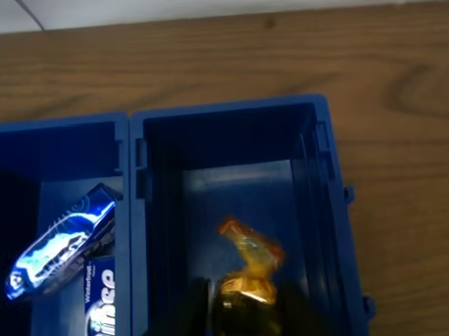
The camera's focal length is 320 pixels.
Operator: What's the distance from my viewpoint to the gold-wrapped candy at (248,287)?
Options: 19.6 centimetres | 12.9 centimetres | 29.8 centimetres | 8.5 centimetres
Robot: 8.5 centimetres
